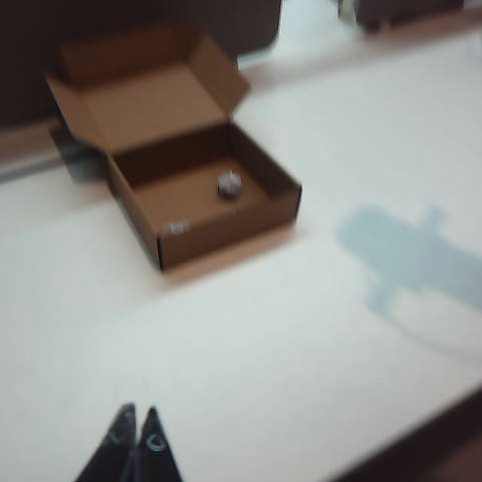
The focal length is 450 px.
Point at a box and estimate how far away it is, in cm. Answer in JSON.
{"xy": [152, 94], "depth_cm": 73.7}
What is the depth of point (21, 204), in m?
0.676
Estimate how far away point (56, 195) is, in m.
0.688
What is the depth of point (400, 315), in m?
0.521
